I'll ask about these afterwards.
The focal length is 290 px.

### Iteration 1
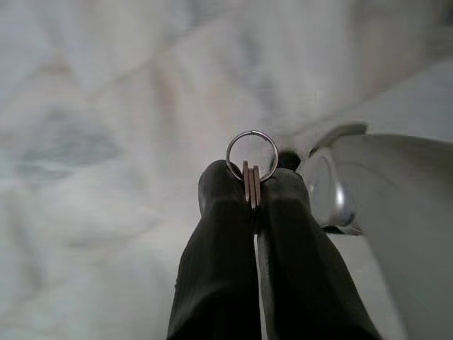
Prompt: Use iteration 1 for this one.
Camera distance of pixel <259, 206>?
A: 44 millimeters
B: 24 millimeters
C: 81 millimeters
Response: C: 81 millimeters


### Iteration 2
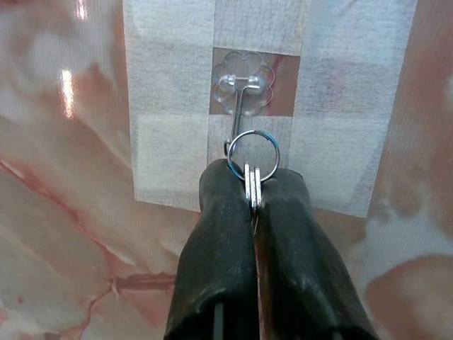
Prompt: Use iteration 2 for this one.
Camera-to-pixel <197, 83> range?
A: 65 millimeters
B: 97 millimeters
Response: B: 97 millimeters

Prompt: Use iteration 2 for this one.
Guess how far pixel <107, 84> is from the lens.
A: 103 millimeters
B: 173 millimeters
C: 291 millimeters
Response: A: 103 millimeters

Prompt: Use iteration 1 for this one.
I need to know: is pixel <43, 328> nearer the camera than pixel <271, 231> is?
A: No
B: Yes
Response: A: No

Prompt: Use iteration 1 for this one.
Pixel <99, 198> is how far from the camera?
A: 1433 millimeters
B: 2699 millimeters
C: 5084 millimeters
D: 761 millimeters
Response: D: 761 millimeters

